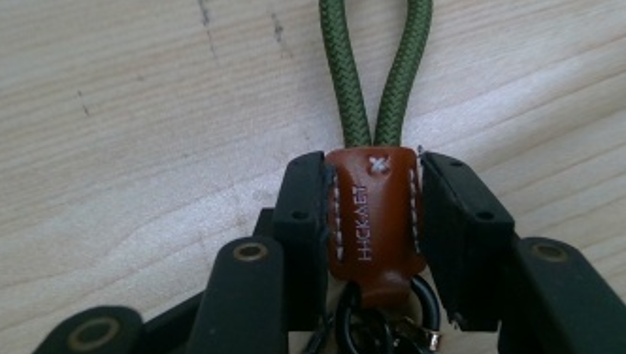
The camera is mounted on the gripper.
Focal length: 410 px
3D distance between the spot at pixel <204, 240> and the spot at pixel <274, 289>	6.2 centimeters
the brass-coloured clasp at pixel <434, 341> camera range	8.9 centimeters
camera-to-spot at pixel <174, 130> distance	12.5 centimeters
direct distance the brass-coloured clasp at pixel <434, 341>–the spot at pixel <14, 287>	11.6 centimeters
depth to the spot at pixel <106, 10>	13.1 centimeters
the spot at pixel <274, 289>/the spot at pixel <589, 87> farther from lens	the spot at pixel <589, 87>
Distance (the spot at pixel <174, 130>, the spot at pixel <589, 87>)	12.7 centimeters
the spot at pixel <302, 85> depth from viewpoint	12.5 centimeters
